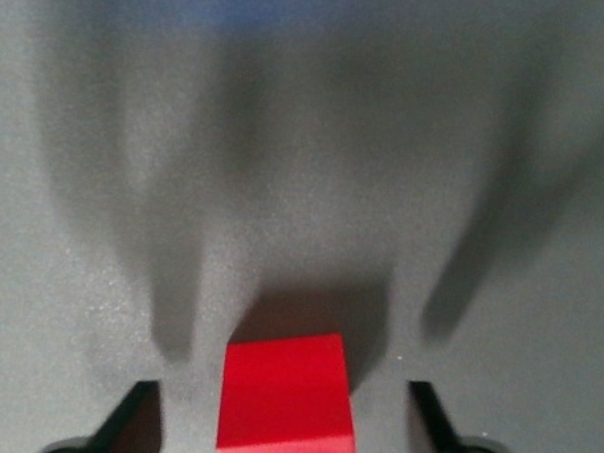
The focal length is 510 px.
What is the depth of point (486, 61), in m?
0.108
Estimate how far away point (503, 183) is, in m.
0.125
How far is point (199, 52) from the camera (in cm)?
10.4
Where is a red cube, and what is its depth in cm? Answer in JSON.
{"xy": [286, 449], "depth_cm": 12.4}
